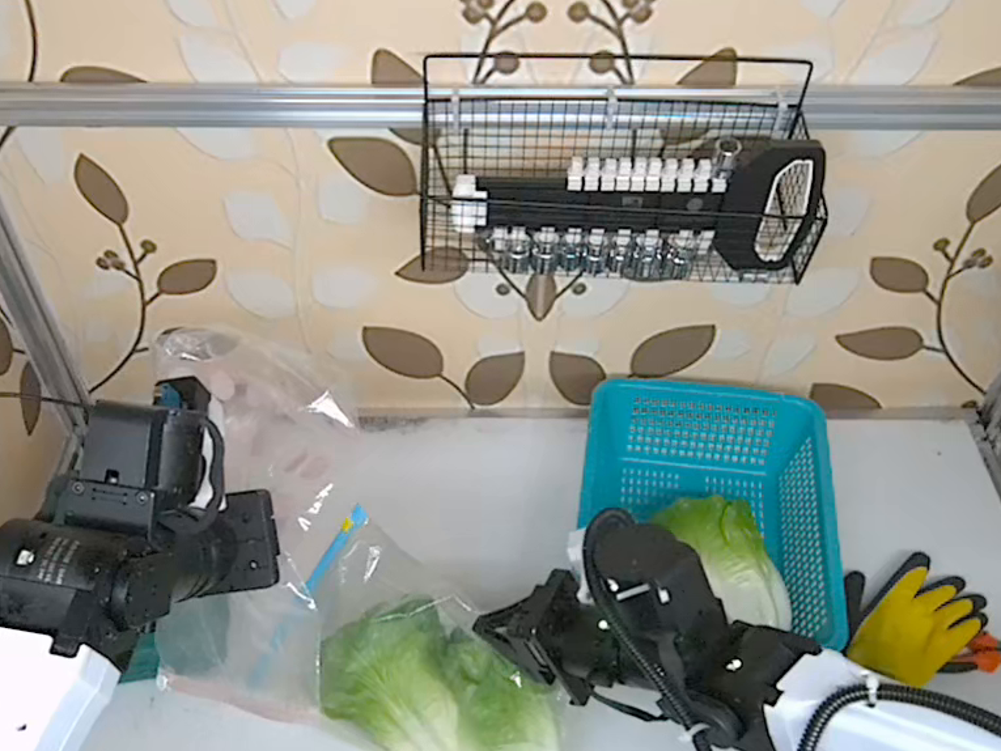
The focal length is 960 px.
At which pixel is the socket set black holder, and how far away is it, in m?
(762, 204), 0.853 m
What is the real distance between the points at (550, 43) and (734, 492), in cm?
54.3
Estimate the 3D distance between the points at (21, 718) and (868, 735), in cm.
44.4
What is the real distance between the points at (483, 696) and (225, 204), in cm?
60.6
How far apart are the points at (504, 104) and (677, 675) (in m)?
0.580
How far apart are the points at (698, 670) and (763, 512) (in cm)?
51.6
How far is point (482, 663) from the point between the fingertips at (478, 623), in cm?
3.7
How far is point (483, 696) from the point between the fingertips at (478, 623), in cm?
6.2
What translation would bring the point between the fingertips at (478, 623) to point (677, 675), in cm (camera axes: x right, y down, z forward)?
13.3, 1.5, -17.4
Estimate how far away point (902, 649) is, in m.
0.968
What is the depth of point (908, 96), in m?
0.926
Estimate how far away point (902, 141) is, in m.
0.979
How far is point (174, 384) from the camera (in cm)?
64.7
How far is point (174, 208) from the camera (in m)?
1.051
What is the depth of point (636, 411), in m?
1.136
